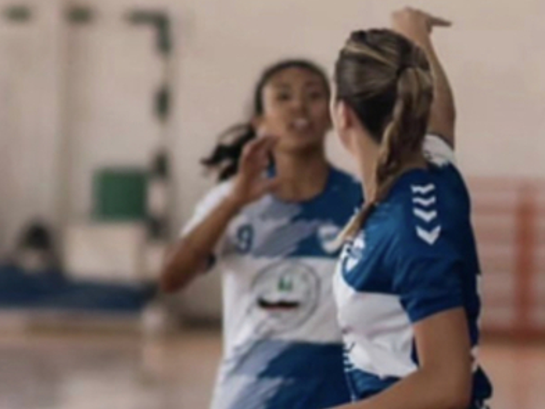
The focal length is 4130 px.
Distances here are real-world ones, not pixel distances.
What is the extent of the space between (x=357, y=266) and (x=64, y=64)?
2998 centimetres

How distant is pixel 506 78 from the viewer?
120 feet

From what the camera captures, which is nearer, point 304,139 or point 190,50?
point 304,139

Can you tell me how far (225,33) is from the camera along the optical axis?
122 ft

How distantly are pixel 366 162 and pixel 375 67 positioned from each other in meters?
0.20

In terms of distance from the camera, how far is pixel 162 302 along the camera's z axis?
3677 centimetres

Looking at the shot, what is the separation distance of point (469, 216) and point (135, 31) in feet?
97.3

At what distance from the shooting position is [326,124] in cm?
1164

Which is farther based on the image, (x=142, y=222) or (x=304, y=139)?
(x=142, y=222)

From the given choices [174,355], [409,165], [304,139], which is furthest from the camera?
[174,355]

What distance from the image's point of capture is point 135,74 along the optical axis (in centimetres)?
3759

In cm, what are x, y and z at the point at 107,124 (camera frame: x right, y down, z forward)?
(-151, -74, 3781)

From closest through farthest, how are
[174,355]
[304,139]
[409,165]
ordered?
[409,165] < [304,139] < [174,355]

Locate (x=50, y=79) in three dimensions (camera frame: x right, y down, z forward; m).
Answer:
(-2.02, -1.14, 37.74)

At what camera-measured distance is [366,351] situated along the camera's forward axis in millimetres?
7844

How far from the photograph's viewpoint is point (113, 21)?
3762cm

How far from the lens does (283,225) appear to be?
459 inches

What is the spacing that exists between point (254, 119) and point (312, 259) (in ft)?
1.72

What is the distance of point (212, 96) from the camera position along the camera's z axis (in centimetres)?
3740

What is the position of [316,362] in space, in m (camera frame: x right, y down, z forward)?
(0.12, 0.44, 11.47)

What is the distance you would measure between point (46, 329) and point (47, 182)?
214 cm

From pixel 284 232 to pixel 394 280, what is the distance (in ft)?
13.1
